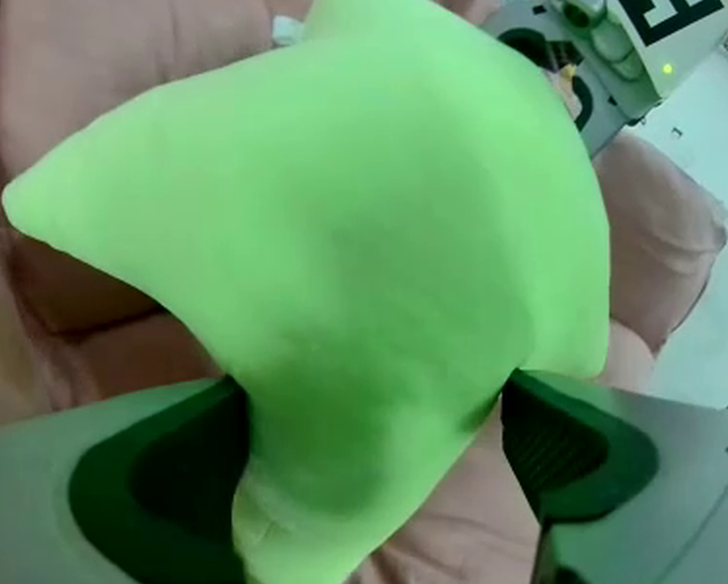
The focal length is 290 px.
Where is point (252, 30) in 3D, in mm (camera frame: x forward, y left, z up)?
(181, 100, 219)

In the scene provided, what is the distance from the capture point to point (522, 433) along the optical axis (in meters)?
0.10

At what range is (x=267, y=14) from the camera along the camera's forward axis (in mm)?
185

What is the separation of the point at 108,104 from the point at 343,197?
17.1 centimetres

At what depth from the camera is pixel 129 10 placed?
0.10 meters

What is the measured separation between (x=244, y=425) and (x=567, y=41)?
0.29 meters

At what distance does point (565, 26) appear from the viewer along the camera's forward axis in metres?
0.12

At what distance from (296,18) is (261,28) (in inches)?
1.59

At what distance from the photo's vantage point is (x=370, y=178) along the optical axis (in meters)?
0.09

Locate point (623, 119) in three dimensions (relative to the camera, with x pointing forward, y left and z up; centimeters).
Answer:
(13.2, -17.3, 10.4)

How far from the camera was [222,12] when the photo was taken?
15.8 cm

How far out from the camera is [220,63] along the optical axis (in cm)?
17.5

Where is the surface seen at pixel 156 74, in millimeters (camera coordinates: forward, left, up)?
(141, 145, 140)

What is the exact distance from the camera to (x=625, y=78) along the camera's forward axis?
11.7 cm

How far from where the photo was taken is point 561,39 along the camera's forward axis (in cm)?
13.0

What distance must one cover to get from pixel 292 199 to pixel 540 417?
0.11m
